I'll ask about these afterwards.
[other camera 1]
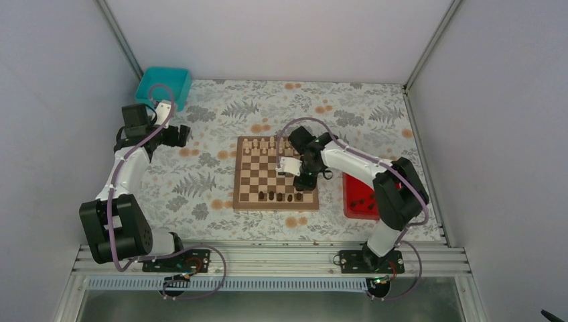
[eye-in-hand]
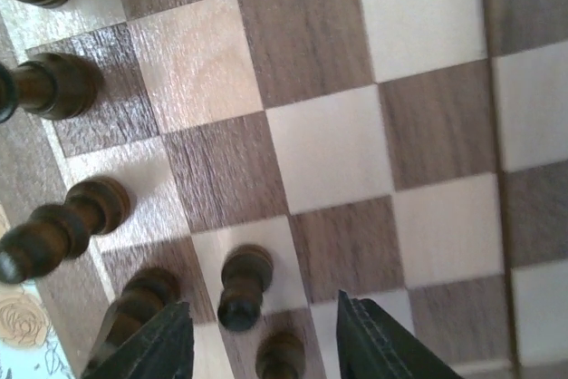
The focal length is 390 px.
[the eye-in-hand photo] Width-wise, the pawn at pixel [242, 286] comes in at 1.2 centimeters.
